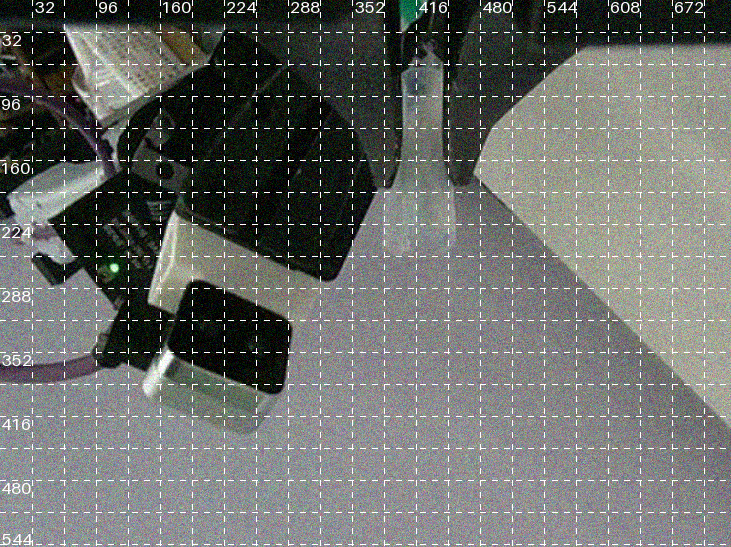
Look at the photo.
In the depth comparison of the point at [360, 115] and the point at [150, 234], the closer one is the point at [360, 115].
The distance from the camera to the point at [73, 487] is seven hundred twenty-five millimetres.
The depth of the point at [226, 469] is seven hundred thirty-nine millimetres.
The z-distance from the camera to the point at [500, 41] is seventy-seven millimetres.
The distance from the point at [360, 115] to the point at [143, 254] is two hundred twenty-three millimetres.
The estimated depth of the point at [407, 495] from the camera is seven hundred forty-one millimetres.
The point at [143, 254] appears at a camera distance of three hundred seven millimetres.
